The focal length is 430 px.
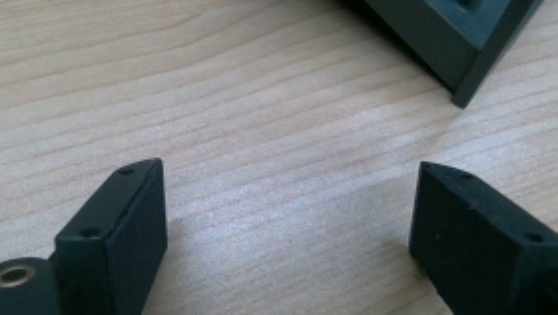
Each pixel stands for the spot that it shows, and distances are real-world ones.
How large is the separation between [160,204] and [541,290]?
6.8cm

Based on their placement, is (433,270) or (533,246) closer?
(533,246)

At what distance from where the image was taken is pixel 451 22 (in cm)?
12.4

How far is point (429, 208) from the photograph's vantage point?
0.09 meters

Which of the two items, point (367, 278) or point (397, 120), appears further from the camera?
point (397, 120)

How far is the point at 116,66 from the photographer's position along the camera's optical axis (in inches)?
5.29

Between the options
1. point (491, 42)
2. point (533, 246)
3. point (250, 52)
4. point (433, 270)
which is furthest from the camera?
point (250, 52)

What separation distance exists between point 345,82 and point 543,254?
0.08 meters

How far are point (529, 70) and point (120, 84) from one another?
0.428 feet

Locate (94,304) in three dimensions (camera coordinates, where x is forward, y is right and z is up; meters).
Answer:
(0.063, -0.028, -0.022)

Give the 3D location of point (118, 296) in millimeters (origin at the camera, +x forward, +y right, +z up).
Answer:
(65, -25, -22)

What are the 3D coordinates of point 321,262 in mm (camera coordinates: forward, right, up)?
(109, 11, -26)

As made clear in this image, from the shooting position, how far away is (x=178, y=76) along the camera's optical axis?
13.5 centimetres

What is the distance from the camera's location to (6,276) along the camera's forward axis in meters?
0.06

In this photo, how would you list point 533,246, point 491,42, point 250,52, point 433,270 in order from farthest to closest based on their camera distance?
point 250,52 → point 491,42 → point 433,270 → point 533,246

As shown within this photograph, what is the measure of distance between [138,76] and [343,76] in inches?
2.54

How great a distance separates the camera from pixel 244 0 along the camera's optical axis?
0.15 metres

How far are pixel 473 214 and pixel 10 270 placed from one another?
74 millimetres

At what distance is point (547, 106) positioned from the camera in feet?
0.45

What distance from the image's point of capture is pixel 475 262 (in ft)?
0.25

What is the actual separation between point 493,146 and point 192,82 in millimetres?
91

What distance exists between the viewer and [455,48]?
0.13 metres

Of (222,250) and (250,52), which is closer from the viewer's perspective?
(222,250)
